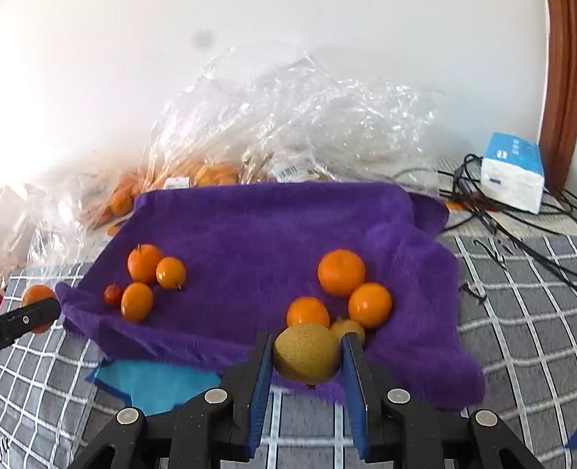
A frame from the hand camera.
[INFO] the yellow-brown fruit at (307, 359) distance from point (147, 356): 179mm
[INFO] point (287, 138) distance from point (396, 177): 153mm
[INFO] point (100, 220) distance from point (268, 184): 303mm
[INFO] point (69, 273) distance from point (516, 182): 602mm
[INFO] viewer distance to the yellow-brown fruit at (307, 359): 99mm
